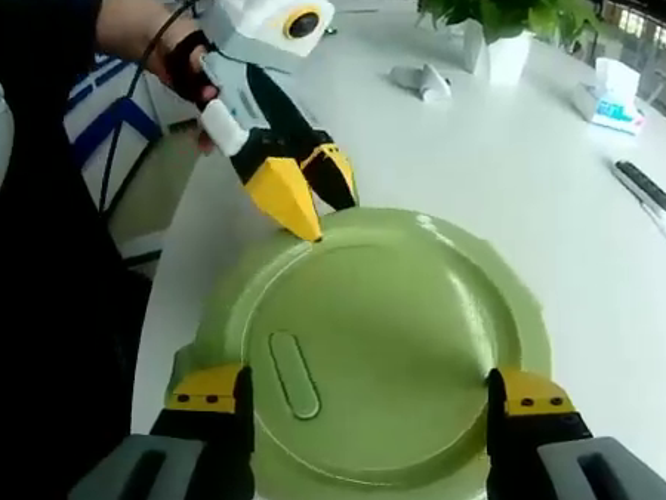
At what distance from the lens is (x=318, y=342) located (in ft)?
0.440

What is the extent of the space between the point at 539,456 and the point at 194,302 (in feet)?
0.815

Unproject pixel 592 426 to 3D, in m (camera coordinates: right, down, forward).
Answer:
(0.169, 0.129, 0.133)

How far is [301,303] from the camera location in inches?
5.73

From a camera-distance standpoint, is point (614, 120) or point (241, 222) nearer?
point (241, 222)

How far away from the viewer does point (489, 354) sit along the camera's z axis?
11.9cm

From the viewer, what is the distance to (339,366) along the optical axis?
0.127 meters

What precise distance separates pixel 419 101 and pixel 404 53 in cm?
33.4

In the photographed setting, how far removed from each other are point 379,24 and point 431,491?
136.5 centimetres

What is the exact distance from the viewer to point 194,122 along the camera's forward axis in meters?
2.314

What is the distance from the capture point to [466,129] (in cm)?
38.3

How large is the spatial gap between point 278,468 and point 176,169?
2165mm

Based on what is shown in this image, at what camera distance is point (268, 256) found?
15.7cm

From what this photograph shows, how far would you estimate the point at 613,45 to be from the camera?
81.62 inches

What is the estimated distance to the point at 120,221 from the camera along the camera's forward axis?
1627mm

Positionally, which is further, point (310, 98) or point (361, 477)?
point (310, 98)

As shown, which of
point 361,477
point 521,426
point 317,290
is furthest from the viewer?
point 317,290

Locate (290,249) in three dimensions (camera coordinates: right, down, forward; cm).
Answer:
(-2.1, 0.0, 15.9)

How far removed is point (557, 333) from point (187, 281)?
30.3 centimetres

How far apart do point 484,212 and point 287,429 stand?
0.257m

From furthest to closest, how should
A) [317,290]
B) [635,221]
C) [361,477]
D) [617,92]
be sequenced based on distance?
[617,92] → [635,221] → [317,290] → [361,477]

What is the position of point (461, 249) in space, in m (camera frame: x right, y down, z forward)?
(0.063, 0.000, 0.147)
